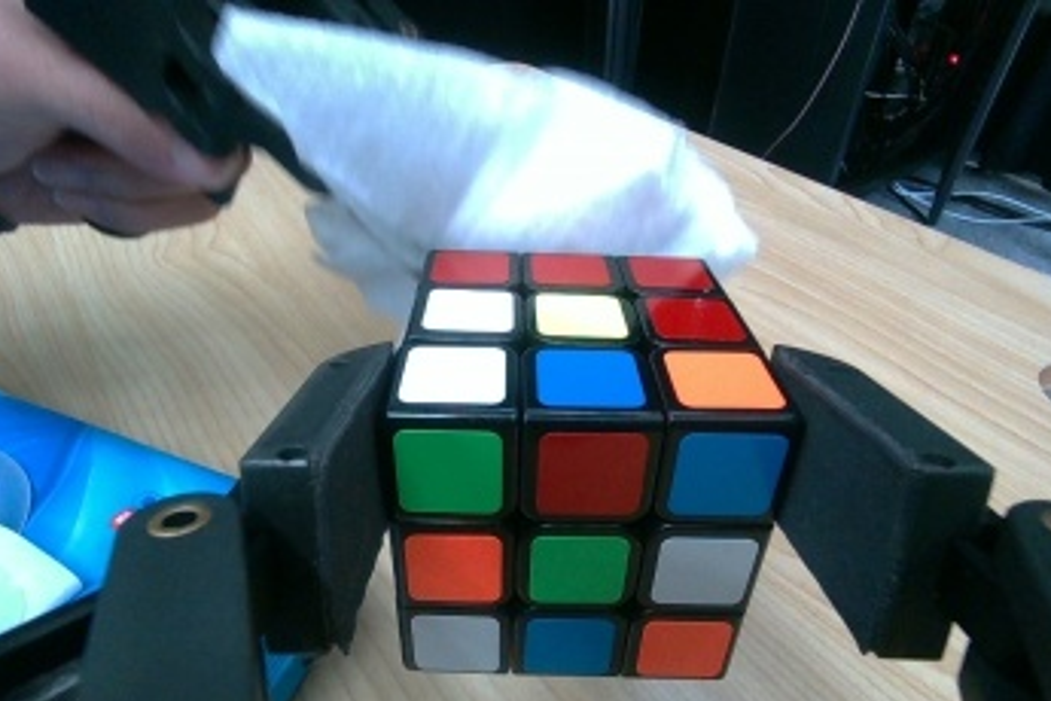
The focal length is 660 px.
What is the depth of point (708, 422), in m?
0.08
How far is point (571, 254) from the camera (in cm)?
13.3
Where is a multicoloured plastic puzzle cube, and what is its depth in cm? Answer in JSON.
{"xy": [586, 492], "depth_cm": 8.2}
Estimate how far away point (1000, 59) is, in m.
1.18
